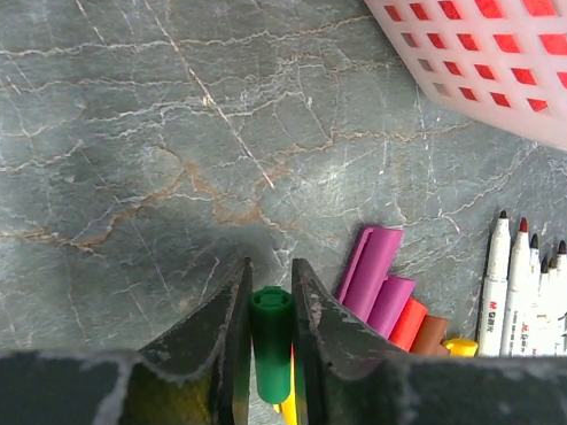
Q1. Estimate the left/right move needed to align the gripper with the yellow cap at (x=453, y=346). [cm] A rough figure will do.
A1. 8 cm right.

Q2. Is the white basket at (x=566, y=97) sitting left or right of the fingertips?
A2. Right.

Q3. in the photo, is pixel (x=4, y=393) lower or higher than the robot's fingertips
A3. Lower.

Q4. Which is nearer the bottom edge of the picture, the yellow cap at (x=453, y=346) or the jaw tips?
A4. The yellow cap at (x=453, y=346).

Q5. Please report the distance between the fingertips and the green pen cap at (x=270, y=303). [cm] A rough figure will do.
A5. Approximately 2 cm.

